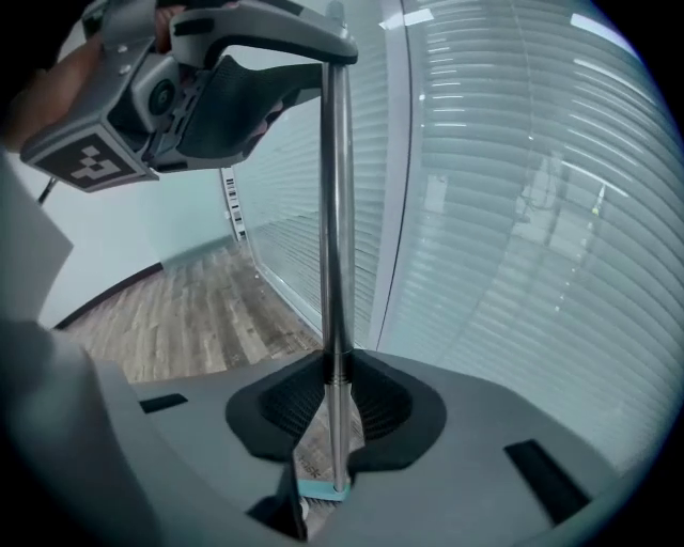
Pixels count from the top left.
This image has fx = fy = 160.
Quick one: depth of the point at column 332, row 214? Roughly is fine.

89 mm

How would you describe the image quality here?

Slightly soft, with fisheye distortion and dark corners.

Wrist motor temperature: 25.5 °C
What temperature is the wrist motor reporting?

The wrist motor is reporting 25.5 °C.

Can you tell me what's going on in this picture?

A wide-angle view shows a gripper holding a shiny metal pole, with another gripper-like device near its top, beside glass panels with blinds.

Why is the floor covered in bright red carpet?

The floor isn't red carpet; it has a greyish-brown wood-plank look.

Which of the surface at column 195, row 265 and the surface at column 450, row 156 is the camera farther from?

the surface at column 195, row 265

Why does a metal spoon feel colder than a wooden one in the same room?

Metal conducts heat away from your hand faster than wood does, so it feels colder even at the same temperature.

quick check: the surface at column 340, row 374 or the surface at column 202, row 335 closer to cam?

the surface at column 340, row 374

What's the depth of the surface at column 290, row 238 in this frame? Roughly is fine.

637 mm

